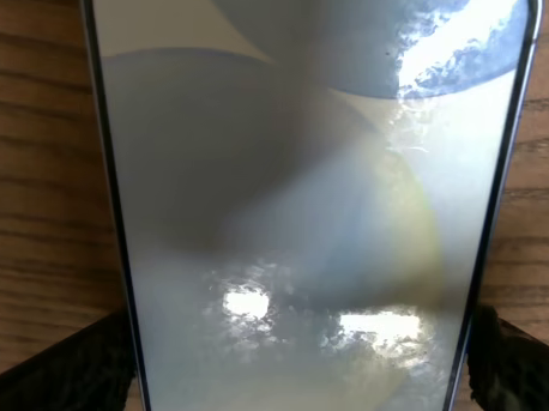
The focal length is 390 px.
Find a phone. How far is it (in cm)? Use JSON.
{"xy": [309, 98], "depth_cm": 6.7}
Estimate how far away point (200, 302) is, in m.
0.083
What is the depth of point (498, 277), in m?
0.092
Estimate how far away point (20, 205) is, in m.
0.085
